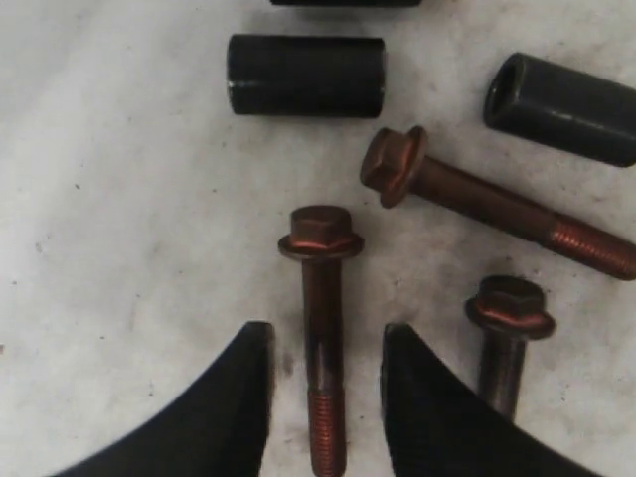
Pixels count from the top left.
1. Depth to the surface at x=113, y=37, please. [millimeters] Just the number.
118
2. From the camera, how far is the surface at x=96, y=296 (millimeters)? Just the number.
132
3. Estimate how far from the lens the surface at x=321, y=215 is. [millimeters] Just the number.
115
